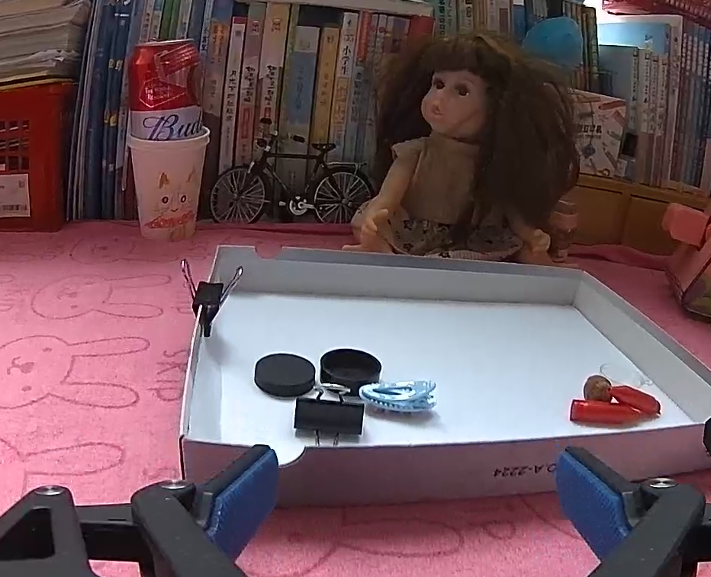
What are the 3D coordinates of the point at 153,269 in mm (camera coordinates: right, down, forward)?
(-164, -17, 442)

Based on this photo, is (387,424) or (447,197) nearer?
(387,424)

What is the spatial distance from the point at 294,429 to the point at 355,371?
0.185 ft

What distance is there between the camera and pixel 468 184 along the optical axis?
1.668 ft

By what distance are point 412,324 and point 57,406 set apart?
0.783 ft

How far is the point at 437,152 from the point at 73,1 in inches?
14.93

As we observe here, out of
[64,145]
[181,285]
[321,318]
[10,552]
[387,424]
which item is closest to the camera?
[10,552]

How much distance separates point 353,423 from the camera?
0.868 ft

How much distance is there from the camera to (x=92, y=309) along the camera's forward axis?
363 millimetres

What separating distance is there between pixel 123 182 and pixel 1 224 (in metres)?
0.140

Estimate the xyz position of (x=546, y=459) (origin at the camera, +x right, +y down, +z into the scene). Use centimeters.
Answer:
(8.2, 7.5, 23.0)

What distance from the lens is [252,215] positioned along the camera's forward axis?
566 mm

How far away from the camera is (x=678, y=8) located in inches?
22.99

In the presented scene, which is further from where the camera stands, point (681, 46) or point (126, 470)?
point (681, 46)

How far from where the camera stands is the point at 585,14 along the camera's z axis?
59.8 cm

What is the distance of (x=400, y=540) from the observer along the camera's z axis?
0.687ft

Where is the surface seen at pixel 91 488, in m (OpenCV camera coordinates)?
(-0.115, 0.082, 0.214)

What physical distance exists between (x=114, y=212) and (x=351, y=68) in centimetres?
28.5

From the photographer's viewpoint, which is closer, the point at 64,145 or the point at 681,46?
the point at 64,145

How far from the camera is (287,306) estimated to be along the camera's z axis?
1.300ft

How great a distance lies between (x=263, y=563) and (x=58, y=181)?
45.9cm

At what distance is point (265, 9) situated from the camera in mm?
528

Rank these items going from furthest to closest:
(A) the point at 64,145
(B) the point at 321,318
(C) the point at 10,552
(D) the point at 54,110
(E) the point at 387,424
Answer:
(A) the point at 64,145 > (D) the point at 54,110 > (B) the point at 321,318 > (E) the point at 387,424 > (C) the point at 10,552
